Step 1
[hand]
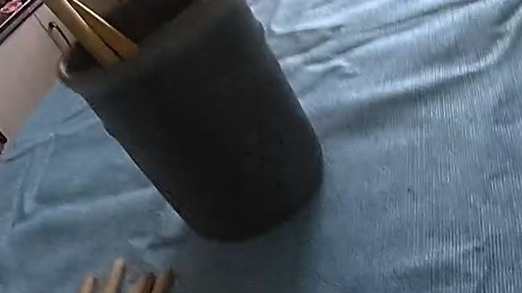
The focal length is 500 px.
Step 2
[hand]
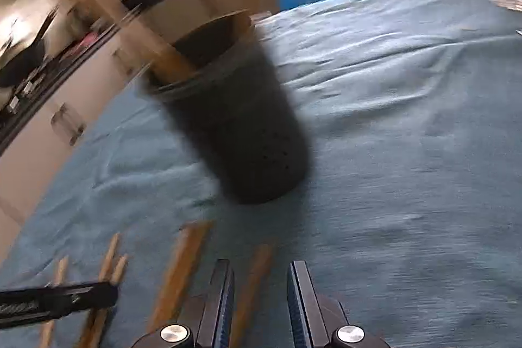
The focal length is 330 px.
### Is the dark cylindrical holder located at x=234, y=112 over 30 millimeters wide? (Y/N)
Y.

